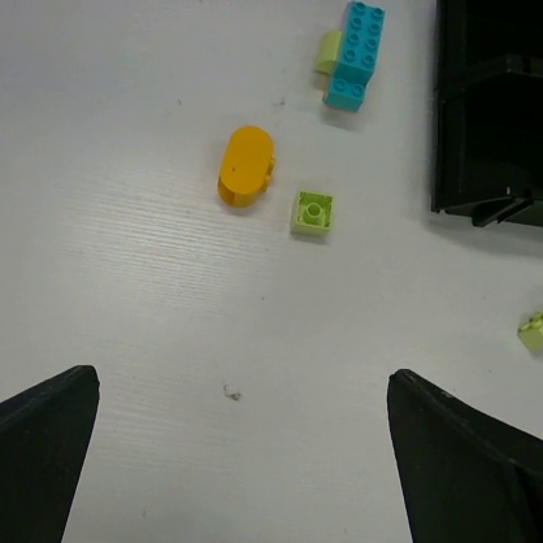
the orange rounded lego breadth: 4 cm
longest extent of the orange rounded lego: 7 cm
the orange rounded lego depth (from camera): 42 cm
